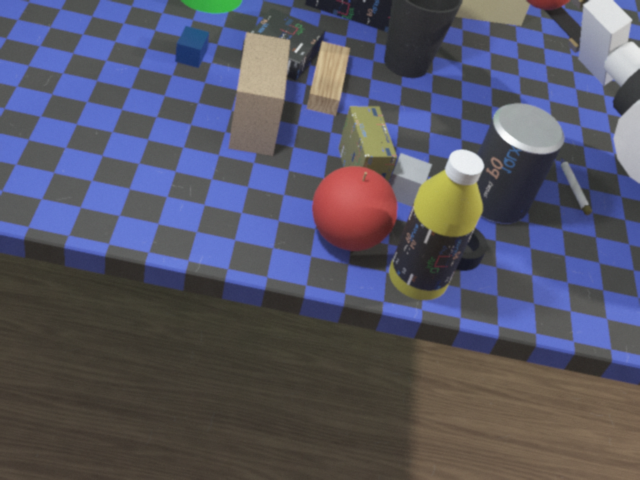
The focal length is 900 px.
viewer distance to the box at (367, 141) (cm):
91.4
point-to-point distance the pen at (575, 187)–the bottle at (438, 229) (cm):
28.6
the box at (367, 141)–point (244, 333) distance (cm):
82.2
